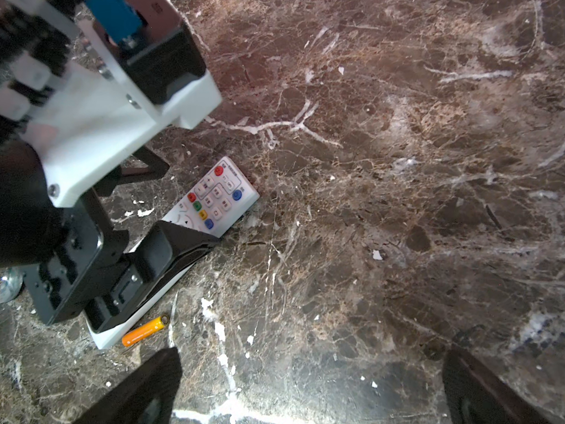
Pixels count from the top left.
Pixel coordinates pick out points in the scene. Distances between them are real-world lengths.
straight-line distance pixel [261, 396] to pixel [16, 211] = 17.6 cm
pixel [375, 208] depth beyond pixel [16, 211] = 6.8 cm
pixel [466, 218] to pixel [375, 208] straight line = 6.1 cm
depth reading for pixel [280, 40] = 27.4 cm
